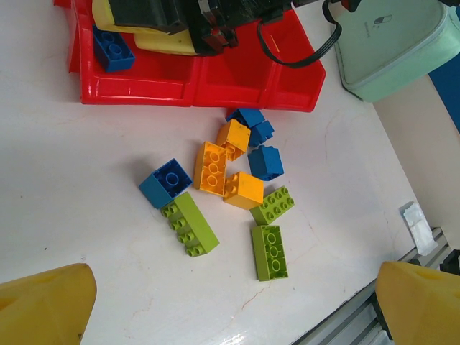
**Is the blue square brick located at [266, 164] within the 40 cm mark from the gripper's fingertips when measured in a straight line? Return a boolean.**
true

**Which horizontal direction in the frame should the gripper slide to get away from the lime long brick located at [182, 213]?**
right

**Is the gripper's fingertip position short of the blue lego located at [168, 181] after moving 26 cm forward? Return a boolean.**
false

